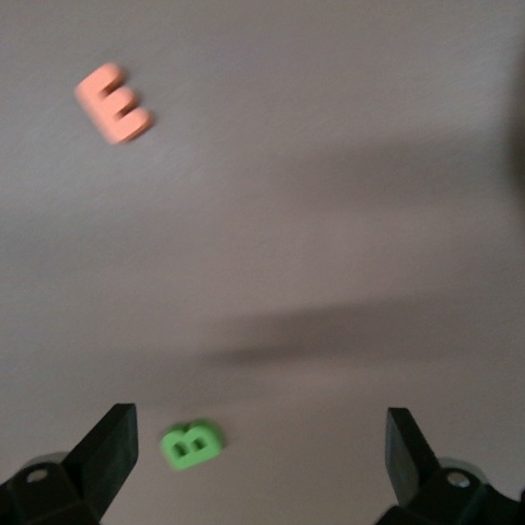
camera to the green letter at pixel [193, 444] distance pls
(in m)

Approximately 0.243 meters.

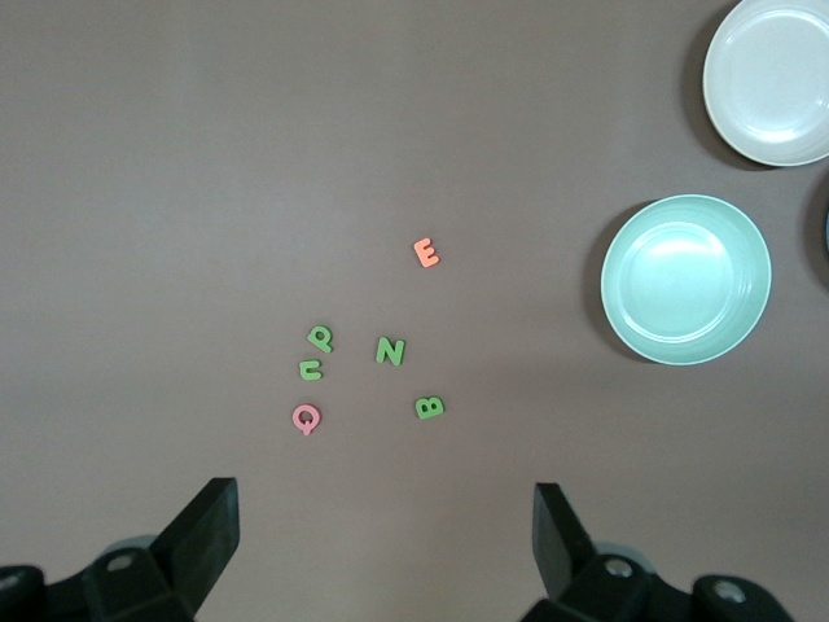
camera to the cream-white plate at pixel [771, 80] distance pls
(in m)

Approximately 0.571 meters.

